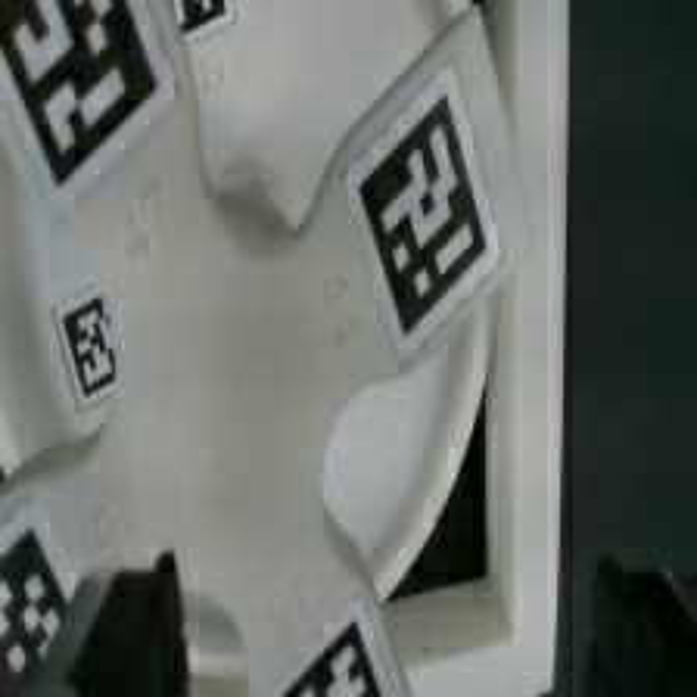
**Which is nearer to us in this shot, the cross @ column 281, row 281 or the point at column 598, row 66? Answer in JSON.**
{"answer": "cross @ column 281, row 281"}

